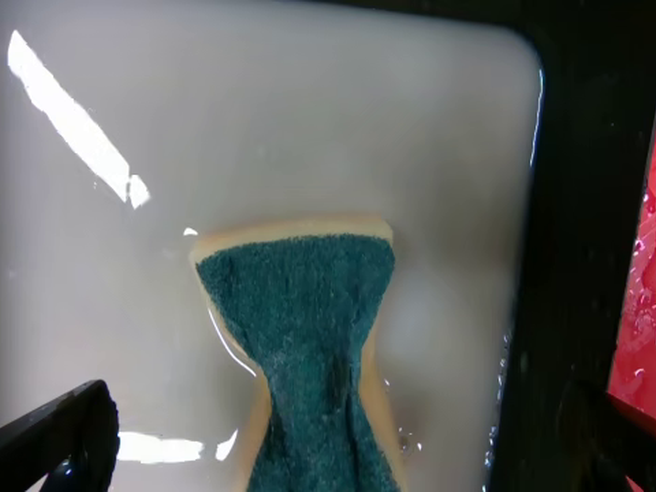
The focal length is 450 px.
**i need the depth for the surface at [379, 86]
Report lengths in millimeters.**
134 millimeters

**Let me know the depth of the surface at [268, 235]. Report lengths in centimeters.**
13.7 centimeters

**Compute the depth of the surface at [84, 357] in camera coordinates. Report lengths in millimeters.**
138 millimeters

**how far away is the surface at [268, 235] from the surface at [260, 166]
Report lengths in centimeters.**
2.1 centimeters

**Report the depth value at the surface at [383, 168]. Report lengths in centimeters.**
13.8 centimeters

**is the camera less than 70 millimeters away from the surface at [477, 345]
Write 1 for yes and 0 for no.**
0

